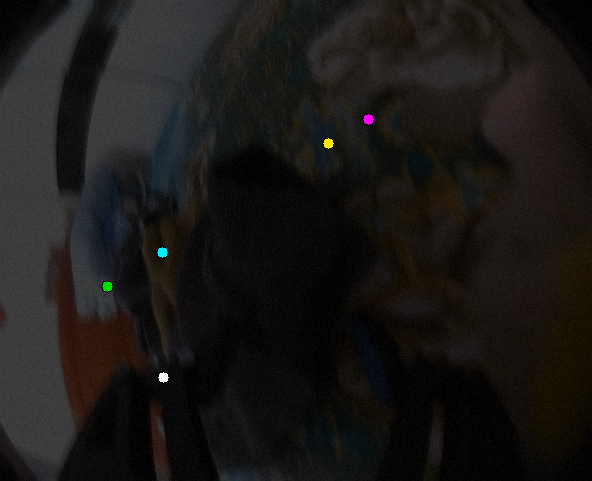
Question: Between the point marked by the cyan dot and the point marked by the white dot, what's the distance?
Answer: Around 271 mm.

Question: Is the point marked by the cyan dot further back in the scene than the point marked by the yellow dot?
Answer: yes

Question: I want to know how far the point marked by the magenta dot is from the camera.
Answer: Approximately 127 mm.

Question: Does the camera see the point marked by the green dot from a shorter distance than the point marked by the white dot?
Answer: no

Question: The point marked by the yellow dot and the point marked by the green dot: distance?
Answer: Somewhere around 1041 mm.

